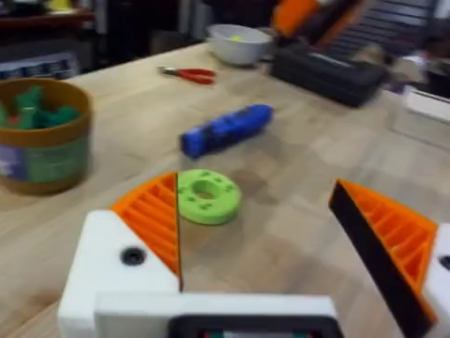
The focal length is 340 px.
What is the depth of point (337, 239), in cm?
42.0
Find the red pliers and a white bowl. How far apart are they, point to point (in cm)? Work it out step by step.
Red pliers: pixel (202, 76), depth ≈ 76.9 cm
White bowl: pixel (239, 42), depth ≈ 80.1 cm
Difference in the image plane ≈ 12.6 cm
Depth difference = 80.1 - 76.9 = 3.2 cm
Straight-line distance = sqrt(difference in the image plane^2 + depth difference^2) = sqrt(12.6^2 + 3.2^2) = 13.0 cm
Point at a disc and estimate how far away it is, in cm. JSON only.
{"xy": [210, 195], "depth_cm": 45.0}
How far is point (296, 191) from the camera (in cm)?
48.8
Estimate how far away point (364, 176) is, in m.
0.54
